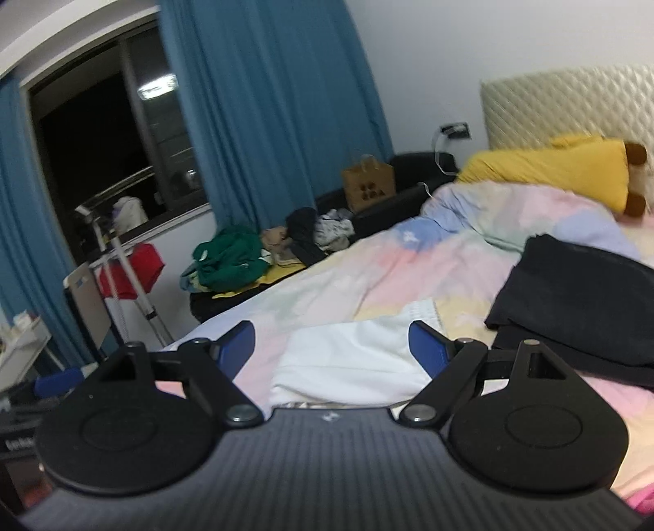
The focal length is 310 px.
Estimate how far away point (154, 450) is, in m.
0.04
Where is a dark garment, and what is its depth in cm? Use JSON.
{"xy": [589, 299], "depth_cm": 36.3}
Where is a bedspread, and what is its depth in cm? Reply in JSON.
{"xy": [453, 255], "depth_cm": 76.4}
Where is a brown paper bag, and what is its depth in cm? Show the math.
Pixel: (368, 183)
Endpoints: (344, 191), (393, 169)
Span in the image = sqrt((393 - 344)^2 + (191 - 169)^2) = 54 px
Actual span ≈ 33.7 cm
Depth = focal length * actual span / span in the image = 310 * 33.7 / 54 = 193.5 cm
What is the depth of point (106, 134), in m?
1.54
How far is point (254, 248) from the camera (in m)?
1.62
